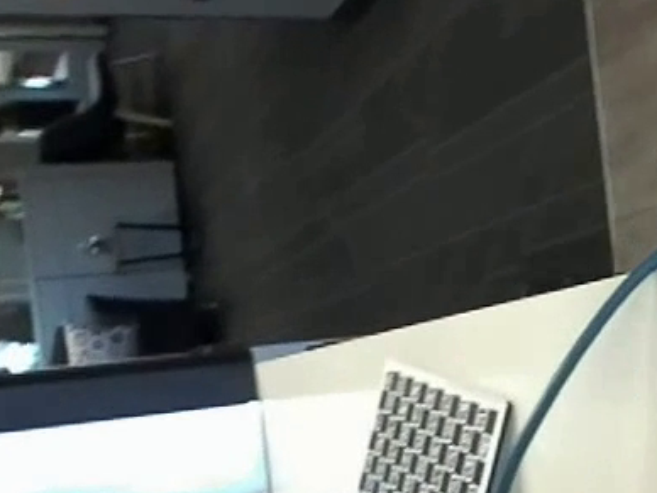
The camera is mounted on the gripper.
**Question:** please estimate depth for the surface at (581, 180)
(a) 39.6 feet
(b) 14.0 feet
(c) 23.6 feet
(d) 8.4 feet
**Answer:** (d) 8.4 feet

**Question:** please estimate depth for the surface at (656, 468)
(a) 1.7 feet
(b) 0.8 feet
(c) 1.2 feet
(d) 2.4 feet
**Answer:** (d) 2.4 feet

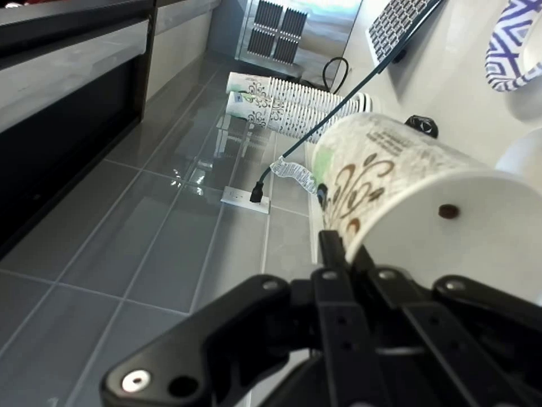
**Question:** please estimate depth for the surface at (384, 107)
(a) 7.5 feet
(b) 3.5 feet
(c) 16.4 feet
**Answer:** (b) 3.5 feet

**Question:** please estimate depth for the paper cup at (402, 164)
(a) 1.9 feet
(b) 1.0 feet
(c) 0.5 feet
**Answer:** (c) 0.5 feet

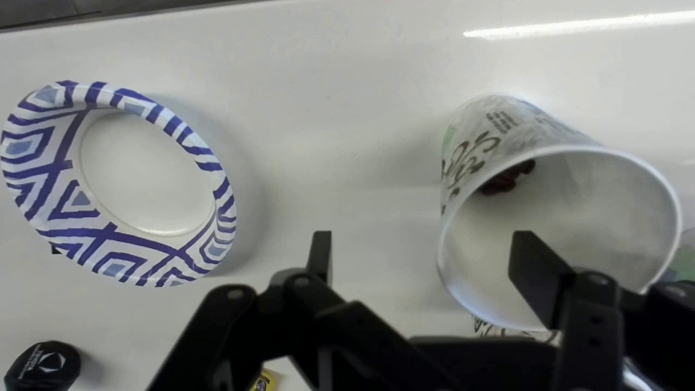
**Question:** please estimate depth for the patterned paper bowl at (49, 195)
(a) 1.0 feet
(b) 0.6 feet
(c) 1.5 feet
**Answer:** (a) 1.0 feet

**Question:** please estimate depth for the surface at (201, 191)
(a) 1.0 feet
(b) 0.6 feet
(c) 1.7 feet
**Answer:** (a) 1.0 feet

